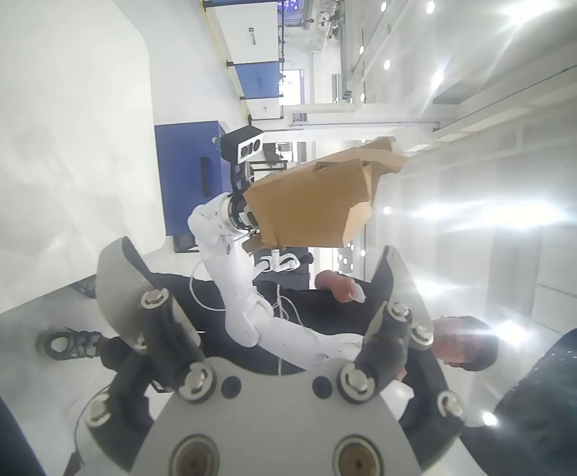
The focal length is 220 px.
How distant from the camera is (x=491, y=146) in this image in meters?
4.407

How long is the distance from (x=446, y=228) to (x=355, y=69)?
470.0cm

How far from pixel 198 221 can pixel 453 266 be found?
6129 mm

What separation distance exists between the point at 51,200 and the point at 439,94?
21.996 ft

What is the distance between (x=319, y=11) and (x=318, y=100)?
1.961 metres

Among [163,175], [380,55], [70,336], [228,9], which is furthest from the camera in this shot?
[380,55]

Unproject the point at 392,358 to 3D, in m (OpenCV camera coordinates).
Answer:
(0.035, 0.038, 0.066)

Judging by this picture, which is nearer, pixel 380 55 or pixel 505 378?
pixel 505 378

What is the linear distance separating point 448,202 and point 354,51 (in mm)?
4562

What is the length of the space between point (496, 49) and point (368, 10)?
10.246 feet

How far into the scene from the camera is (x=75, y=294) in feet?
3.384

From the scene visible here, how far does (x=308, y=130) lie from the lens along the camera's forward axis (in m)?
5.877

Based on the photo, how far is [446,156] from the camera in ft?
17.576

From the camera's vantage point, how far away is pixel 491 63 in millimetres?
3473

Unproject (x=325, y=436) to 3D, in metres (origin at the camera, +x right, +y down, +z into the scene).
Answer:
(0.011, 0.047, 0.049)

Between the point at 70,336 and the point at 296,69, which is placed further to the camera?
the point at 296,69

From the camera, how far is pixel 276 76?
4478mm

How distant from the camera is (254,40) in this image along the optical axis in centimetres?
357.0

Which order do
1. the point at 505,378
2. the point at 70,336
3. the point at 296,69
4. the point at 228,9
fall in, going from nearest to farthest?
1. the point at 70,336
2. the point at 228,9
3. the point at 505,378
4. the point at 296,69

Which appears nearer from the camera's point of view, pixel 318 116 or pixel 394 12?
pixel 394 12

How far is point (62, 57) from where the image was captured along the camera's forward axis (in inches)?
12.64

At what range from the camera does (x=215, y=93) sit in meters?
3.432

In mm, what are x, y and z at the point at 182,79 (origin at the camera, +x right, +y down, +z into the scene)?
(-1071, -1746, 2282)
